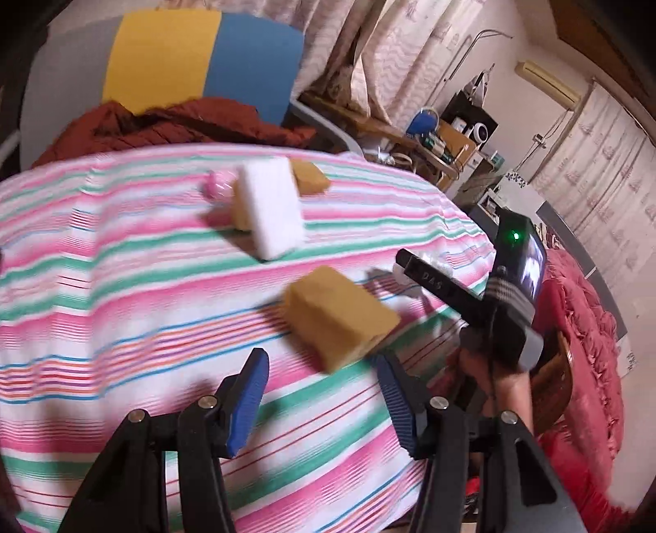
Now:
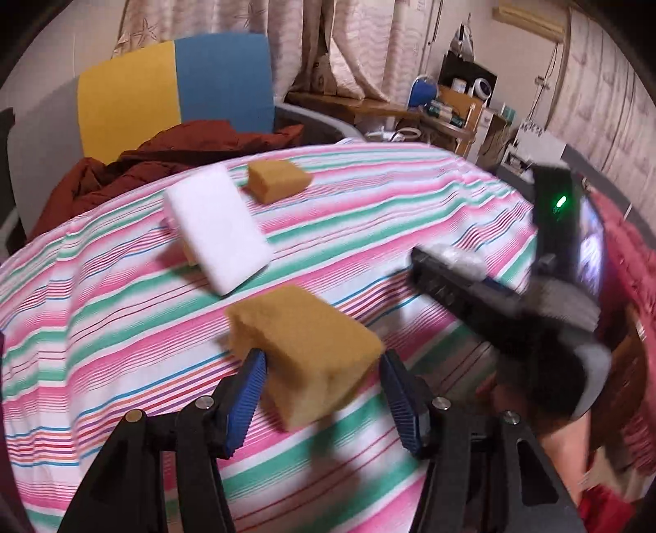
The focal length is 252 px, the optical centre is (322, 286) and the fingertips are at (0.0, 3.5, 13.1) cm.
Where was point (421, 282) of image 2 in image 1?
[417, 274]
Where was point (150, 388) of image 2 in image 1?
[200, 323]
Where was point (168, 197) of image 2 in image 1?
[244, 171]
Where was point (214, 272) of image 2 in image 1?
[267, 241]
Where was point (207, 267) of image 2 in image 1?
[261, 235]
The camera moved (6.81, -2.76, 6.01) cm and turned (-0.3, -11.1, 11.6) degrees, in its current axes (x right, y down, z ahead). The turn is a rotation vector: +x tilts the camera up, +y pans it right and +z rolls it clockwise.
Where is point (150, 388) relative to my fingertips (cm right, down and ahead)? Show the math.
Match in image 1: (200, 323)
Lens distortion: too large to triangulate
Depth ≈ 13.4 cm
Right of the camera ≈ -11.9 cm
Down from the camera ≈ 7.1 cm
From the fingertips = (right, down, depth) - fingertips = (-11.9, 7.1, 13.4) - (0.0, 3.5, 13.1) = (-11.9, 3.6, 0.3) cm
Between the fingers? no
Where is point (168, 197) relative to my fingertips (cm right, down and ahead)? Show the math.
Match in image 1: (244, 171)
Lens distortion: too large to triangulate
Depth ≈ 15.8 cm
Right of the camera ≈ -11.8 cm
Down from the camera ≈ -6.8 cm
From the fingertips = (right, down, depth) - fingertips = (-11.8, -6.8, 15.8) - (0.0, 3.5, 13.1) = (-11.8, -10.3, 2.7) cm
Between the fingers? no
